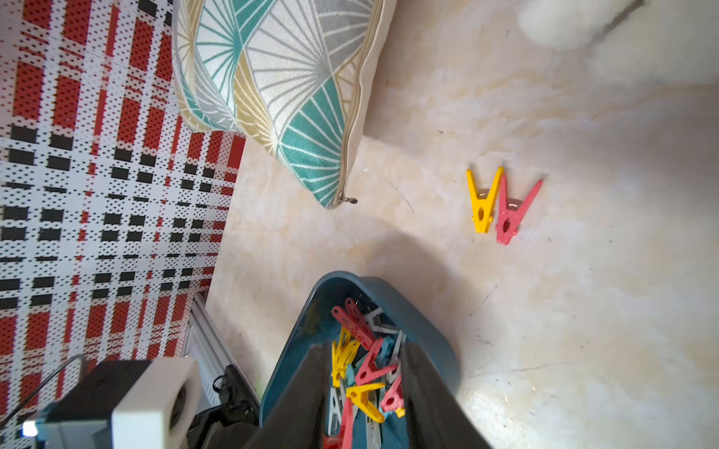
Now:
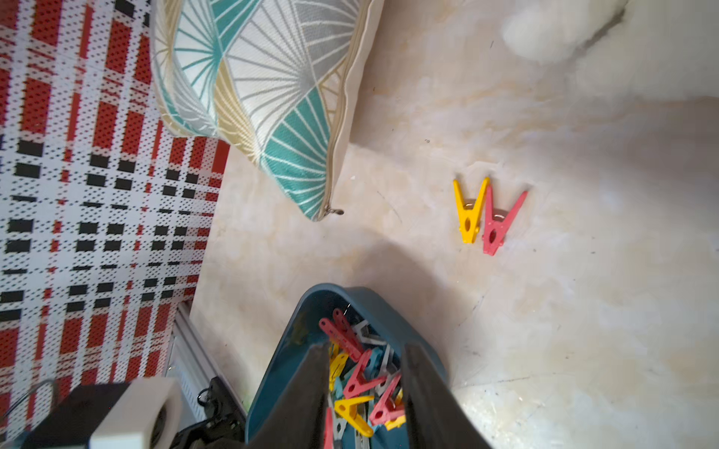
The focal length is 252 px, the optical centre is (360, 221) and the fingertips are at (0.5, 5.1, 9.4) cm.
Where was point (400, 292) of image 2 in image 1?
[412, 282]
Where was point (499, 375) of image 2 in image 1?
[512, 364]
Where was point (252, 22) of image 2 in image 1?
[271, 14]
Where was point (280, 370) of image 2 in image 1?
[293, 358]
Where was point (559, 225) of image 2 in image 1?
[574, 214]
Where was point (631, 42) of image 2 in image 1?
[653, 25]
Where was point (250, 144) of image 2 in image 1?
[268, 134]
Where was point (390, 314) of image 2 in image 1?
[402, 303]
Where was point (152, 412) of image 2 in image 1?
[172, 391]
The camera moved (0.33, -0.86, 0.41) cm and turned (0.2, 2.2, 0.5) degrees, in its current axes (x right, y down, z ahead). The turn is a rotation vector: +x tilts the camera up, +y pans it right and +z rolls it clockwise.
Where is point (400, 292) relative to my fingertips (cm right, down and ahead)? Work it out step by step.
In image 1: (412, 282)
Lens distortion: small, but non-square pixels can throw off triangulation
Estimated depth ≈ 26.4 cm
Right of the camera ≈ 4.1 cm
Down from the camera ≈ 7.0 cm
Offset = (right, down, depth) − fingertips = (4.1, 7.0, 26.4) − (0.5, 5.1, 9.4) = (3.6, 1.9, 17.0) cm
Between the fingers? no
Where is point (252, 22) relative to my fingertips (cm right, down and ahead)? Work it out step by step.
In image 1: (271, 14)
Lens distortion: small
Without the rotation = (271, 14) rotated by (-0.2, -2.2, -0.5) degrees = (258, 13)
Disparity in y = 13 − 22 = -9 px, too small to triangulate
Estimated depth ≈ 18.6 cm
Right of the camera ≈ -8.1 cm
Down from the camera ≈ -13.8 cm
Offset = (right, down, depth) − fingertips = (-8.1, -13.8, 18.6) − (0.5, 5.1, 9.4) = (-8.6, -18.9, 9.2) cm
Between the fingers? no
